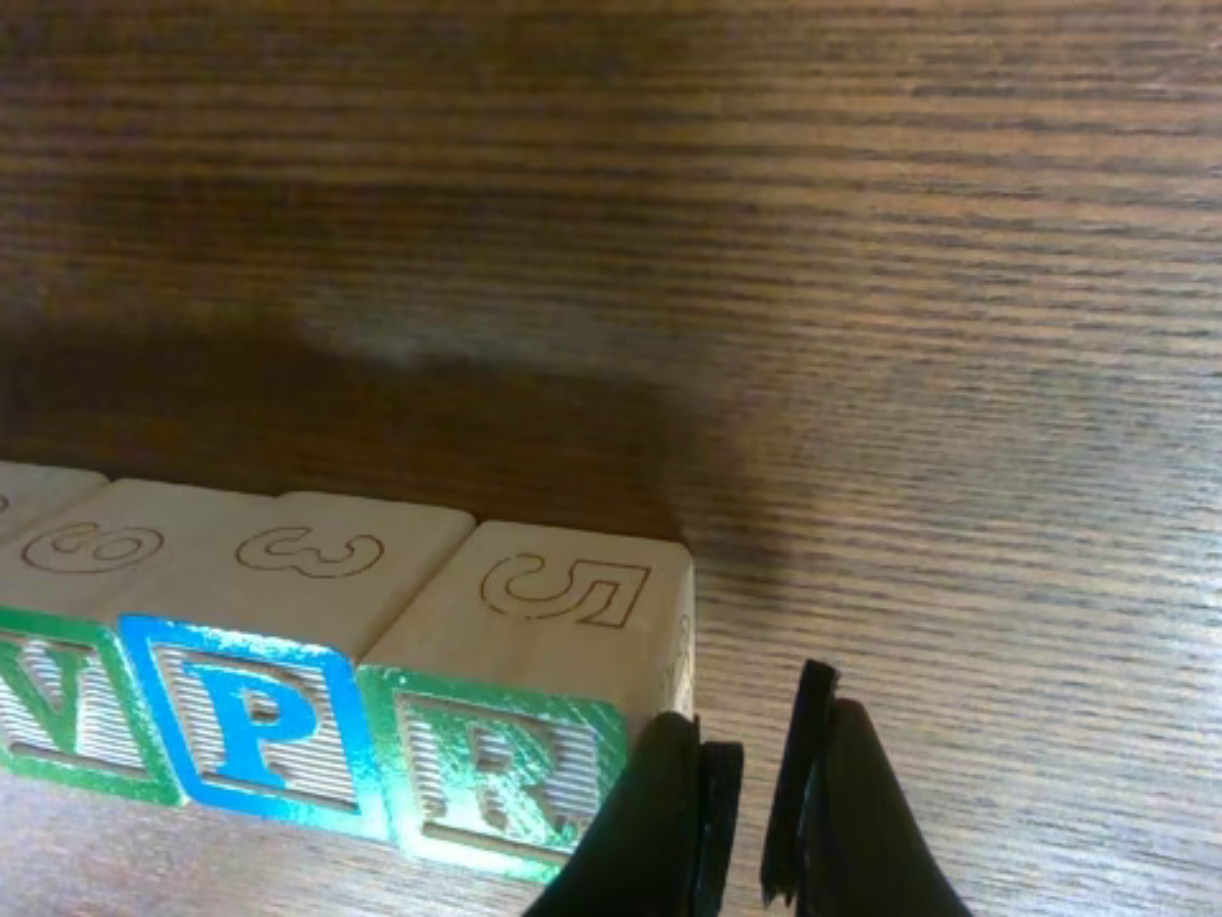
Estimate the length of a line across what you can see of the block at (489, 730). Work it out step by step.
Physical size ≈ 4.5 cm
Endpoints: (398, 839), (648, 540)
Size in the image = √((648 - 398)² + (839 - 540)²) = 390 px
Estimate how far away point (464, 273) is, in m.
0.099
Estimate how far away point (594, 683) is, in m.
0.084
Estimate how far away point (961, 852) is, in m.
0.121
